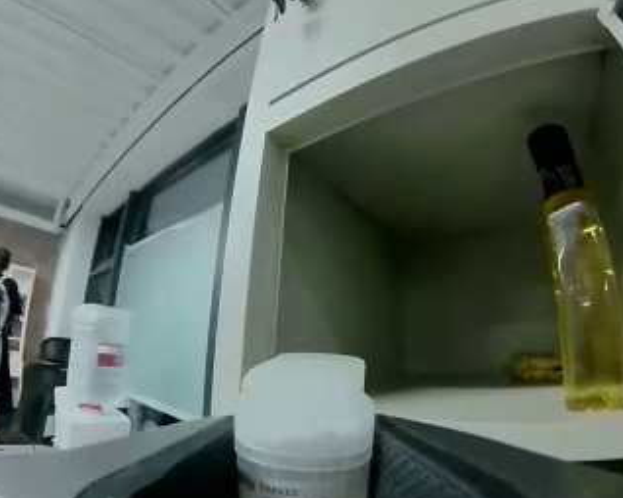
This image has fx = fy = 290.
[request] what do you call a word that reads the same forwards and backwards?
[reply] a palindrome
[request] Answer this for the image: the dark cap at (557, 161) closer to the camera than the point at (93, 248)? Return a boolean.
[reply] true
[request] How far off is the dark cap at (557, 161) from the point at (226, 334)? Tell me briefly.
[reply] Close to 0.28m.
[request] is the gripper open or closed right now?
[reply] it looks closed around a white-capped container.
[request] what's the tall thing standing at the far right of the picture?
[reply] a bottle of yellow liquid
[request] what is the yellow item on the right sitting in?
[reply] an open white cabinet or shelf
